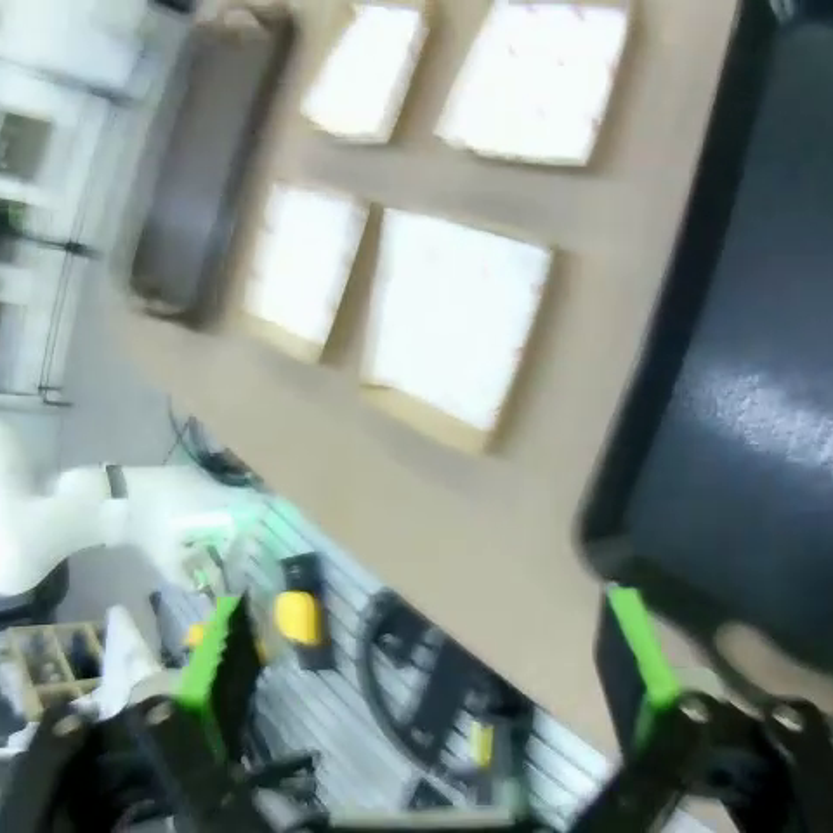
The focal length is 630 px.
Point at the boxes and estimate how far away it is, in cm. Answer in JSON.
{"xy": [455, 320], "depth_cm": 44.4}
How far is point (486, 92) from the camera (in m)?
0.433
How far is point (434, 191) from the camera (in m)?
0.470
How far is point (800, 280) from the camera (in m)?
0.285
